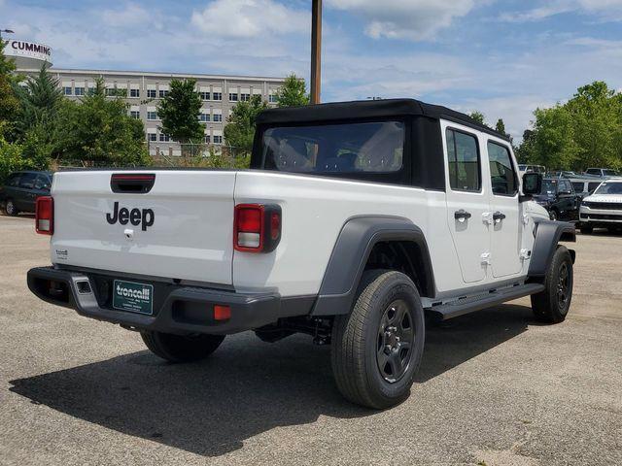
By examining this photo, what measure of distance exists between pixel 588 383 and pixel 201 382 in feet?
9.45

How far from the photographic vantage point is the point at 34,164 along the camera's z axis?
2567 centimetres

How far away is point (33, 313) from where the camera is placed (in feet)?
23.2

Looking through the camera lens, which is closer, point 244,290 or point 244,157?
point 244,290

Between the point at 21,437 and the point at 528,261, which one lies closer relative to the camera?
the point at 21,437

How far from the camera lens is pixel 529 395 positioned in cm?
456

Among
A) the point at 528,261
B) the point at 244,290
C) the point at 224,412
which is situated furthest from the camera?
the point at 528,261

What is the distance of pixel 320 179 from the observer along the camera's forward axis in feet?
12.2

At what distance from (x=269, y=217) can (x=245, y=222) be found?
0.14 meters

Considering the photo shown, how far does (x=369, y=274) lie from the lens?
4.20 metres

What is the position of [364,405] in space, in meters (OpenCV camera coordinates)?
(0.34, 1.10, 4.15)

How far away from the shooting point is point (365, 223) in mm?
3990

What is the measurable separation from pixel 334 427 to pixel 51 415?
1.76 m

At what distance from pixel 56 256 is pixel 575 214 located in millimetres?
21852

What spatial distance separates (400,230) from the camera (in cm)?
420

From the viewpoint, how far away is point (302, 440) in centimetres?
371

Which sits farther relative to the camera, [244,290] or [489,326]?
[489,326]

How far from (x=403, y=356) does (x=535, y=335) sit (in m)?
2.70

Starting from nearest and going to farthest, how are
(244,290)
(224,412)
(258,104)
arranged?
(244,290)
(224,412)
(258,104)

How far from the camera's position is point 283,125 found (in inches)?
221

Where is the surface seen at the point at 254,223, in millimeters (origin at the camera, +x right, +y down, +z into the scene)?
(-296, -48, 3395)

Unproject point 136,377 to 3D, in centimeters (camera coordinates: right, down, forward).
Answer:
(-132, 109, 492)

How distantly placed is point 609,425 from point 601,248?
1311 centimetres
